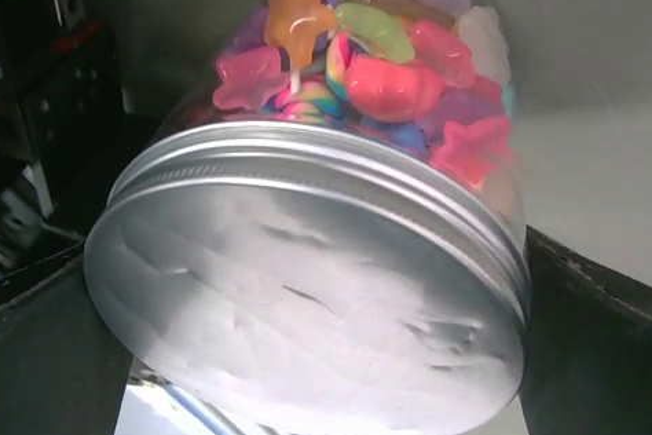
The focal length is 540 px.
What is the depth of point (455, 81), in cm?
12.4
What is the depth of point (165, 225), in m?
0.088
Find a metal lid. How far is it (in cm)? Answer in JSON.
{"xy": [297, 271], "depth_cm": 8.4}
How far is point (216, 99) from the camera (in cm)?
12.4
